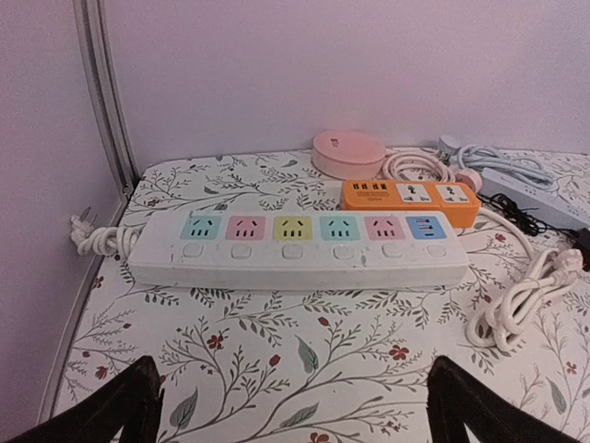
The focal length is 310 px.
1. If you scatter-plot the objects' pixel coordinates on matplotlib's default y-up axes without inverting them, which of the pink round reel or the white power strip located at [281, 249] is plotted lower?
the pink round reel
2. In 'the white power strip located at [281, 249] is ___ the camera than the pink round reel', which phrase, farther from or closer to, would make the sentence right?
closer to
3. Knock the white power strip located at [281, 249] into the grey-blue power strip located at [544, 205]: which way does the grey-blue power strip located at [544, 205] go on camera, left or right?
right
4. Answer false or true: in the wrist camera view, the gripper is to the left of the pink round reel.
true
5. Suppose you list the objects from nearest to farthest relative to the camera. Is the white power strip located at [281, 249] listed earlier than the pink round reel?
yes
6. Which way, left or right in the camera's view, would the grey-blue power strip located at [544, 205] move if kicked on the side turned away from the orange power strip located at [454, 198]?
left
